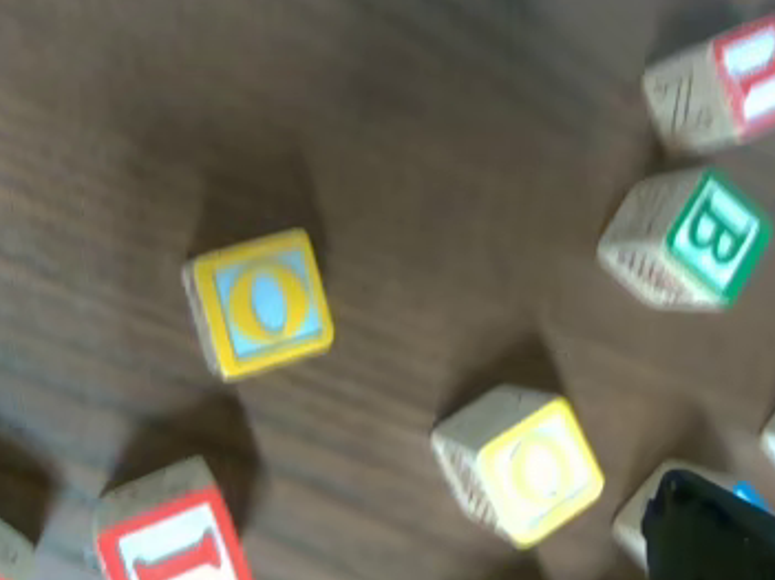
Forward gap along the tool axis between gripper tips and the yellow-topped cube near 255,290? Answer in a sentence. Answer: It's 8.1 centimeters.
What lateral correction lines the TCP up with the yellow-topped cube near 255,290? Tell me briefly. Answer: Just about 0.9 centimeters left.
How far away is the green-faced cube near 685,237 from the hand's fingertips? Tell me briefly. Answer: 16.3 centimeters away.
